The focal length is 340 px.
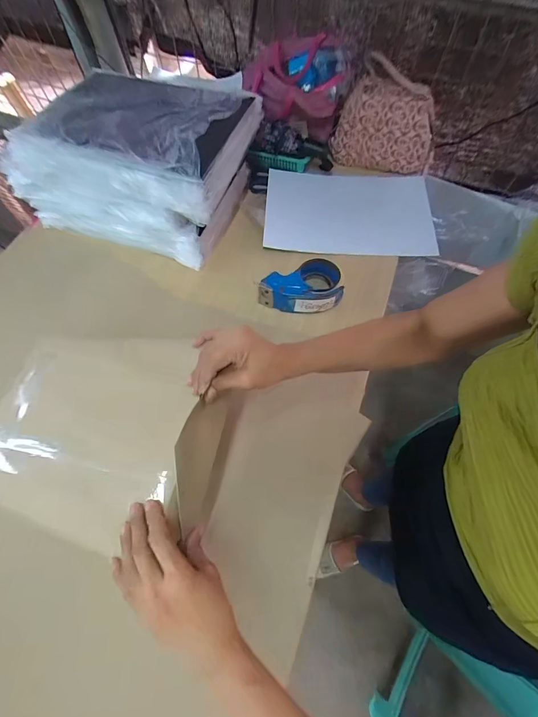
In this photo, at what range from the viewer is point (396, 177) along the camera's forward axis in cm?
91.4

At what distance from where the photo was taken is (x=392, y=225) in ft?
3.415

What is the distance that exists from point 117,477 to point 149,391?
11.2 cm

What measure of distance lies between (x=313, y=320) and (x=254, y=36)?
838 mm

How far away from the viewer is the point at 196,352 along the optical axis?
0.437m

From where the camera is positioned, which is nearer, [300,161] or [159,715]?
[159,715]

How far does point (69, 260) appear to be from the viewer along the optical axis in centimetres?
65.4

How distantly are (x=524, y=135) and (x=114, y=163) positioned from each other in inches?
40.04

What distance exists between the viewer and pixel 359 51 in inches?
34.11

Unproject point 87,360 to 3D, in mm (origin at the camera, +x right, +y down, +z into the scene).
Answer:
(-273, 3, 508)

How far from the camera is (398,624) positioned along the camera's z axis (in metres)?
1.192

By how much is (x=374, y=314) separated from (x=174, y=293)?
0.427m

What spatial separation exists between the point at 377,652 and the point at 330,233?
1.422m

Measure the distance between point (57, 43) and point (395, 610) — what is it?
2.102 m

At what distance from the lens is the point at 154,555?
1.006ft

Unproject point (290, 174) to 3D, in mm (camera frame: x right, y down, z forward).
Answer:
(58, -497, 912)

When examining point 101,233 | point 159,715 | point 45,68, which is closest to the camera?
point 159,715

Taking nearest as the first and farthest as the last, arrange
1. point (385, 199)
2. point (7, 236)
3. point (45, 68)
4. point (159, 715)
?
point (159, 715)
point (385, 199)
point (45, 68)
point (7, 236)

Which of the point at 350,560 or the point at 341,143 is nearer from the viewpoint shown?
the point at 341,143

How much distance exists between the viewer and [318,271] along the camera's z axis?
696 millimetres

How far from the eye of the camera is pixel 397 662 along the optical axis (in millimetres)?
1157

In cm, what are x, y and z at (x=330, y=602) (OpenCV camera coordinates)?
(22.0, 87.7, 121.4)
